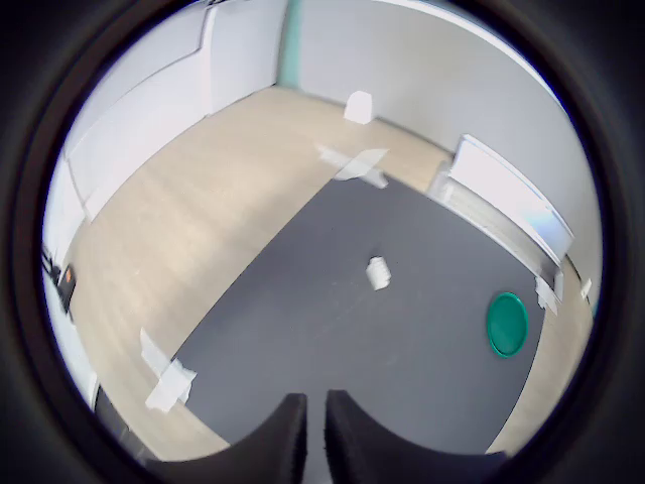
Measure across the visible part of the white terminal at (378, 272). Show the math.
Real span ≈ 3.2 cm
Edge pixels: (372, 258), (385, 288)
Apparent span = √((385 − 372)² + (288 − 258)²) = 33 px
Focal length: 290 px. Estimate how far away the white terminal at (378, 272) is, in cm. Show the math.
Distance = focal length × real span / apparent span = 290 × 3.2 / 33 = 28.1 cm
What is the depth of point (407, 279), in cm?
29.3
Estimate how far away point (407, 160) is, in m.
0.41
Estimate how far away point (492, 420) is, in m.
0.19
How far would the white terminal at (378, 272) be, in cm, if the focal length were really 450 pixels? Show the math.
Distance = focal length × real span / apparent span = 450 × 3.2 / 33 = 43.6 cm
